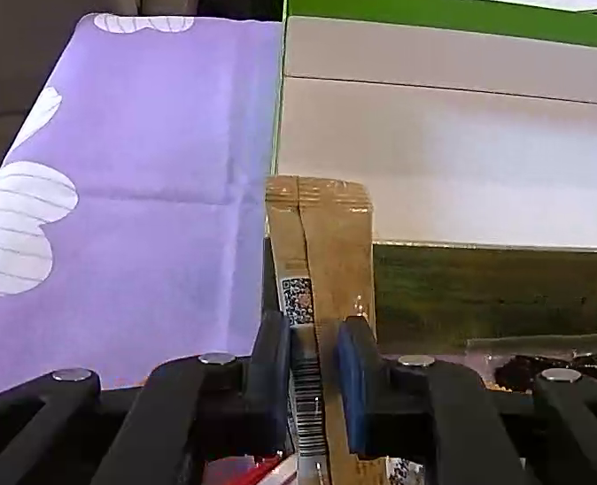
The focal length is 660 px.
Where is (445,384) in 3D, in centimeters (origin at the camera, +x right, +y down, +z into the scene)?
(2.3, 2.2, 10.0)

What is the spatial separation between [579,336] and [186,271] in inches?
7.03

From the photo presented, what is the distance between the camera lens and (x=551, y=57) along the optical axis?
396 millimetres

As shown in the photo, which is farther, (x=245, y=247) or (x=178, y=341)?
(x=245, y=247)

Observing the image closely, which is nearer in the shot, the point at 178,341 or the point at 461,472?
the point at 461,472

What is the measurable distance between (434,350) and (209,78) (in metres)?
0.231

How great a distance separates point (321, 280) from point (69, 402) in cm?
6.1

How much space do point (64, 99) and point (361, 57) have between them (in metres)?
0.187

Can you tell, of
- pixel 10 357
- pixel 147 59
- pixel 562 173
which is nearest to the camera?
pixel 10 357

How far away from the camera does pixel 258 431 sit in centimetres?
9.5

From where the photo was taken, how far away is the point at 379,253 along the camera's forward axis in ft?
0.763

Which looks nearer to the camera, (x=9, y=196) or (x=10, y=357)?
(x=10, y=357)

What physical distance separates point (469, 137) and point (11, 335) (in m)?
0.274

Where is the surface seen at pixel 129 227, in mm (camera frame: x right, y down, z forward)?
(-82, -6, 317)

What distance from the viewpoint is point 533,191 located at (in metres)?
0.355

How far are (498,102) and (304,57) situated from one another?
129 millimetres

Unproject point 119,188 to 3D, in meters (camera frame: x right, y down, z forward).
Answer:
(-0.093, -0.027, 0.334)

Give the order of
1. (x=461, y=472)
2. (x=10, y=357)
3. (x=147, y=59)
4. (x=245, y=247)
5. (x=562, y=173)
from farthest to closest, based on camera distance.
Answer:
(x=147, y=59)
(x=562, y=173)
(x=245, y=247)
(x=10, y=357)
(x=461, y=472)

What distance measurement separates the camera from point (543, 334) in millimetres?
270

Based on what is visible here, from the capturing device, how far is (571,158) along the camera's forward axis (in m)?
0.377

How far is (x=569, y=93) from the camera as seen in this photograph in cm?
41.3

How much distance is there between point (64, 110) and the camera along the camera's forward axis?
14.82 inches

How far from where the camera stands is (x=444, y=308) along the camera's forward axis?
255 millimetres
